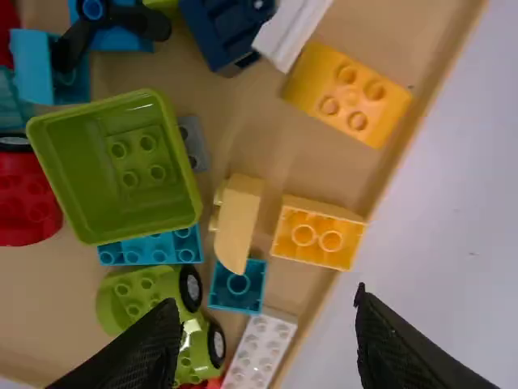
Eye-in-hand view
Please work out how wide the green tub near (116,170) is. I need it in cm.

6.5 cm

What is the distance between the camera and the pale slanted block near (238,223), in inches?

6.5 in

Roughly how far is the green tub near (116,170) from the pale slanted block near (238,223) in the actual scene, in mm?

70 mm

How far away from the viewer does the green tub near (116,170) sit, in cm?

16.6 cm

